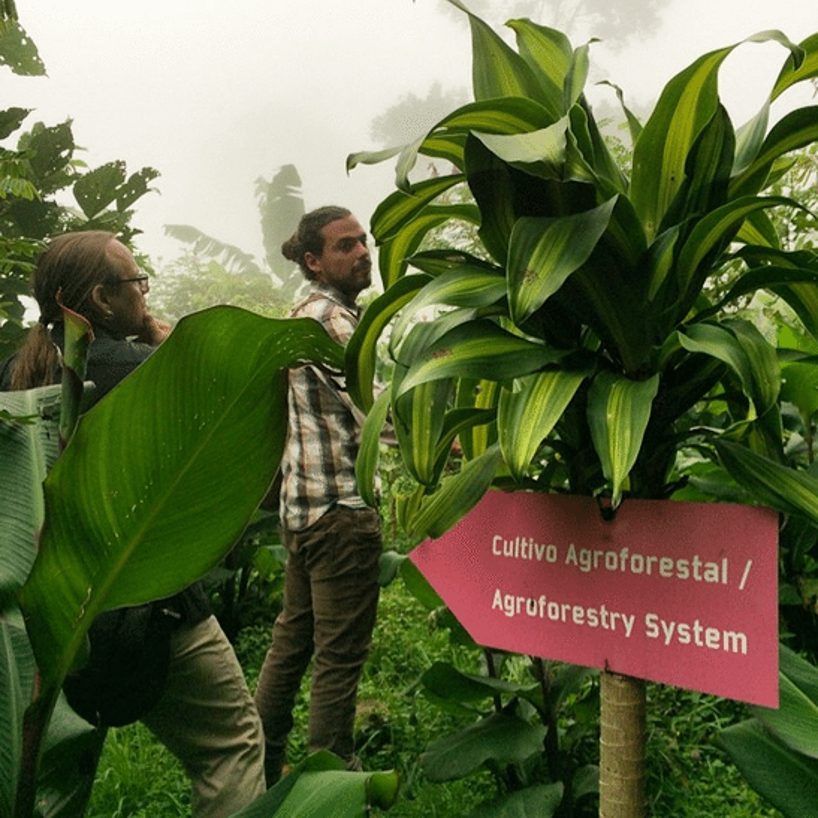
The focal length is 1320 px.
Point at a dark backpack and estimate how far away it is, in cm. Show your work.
Pixel: (123, 664)
Endpoints: (90, 723), (162, 600)
Span in the image = sqrt((162 - 90)^2 + (723 - 600)^2) = 143 px
Physical span ≈ 30.6 cm
Distance from the camera = focal length * physical span / span in the image = 1320 * 30.6 / 143 = 282.5 cm
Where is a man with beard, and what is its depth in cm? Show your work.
Pixel: (323, 512)
Endpoints: (314, 749), (332, 207)
Span in the image = sqrt((332 - 314)^2 + (749 - 207)^2) = 542 px
Physical span ≈ 169.2 cm
Distance from the camera = focal length * physical span / span in the image = 1320 * 169.2 / 542 = 412.1 cm
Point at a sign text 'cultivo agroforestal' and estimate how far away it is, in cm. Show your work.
Pixel: (621, 586)
Endpoints: (411, 554), (776, 613)
Span in the image = sqrt((776 - 411)^2 + (613 - 554)^2) = 370 px
Physical span ≈ 59.4 cm
Distance from the camera = focal length * physical span / span in the image = 1320 * 59.4 / 370 = 211.9 cm
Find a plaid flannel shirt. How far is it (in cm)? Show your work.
Pixel: (320, 425)
Endpoints: (311, 524), (329, 287)
Span in the image = sqrt((329 - 311)^2 + (524 - 287)^2) = 238 px
Physical span ≈ 73.7 cm
Distance from the camera = focal length * physical span / span in the image = 1320 * 73.7 / 238 = 408.8 cm
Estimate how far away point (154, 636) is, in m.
2.93
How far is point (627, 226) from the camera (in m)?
2.09
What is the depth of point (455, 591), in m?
2.33
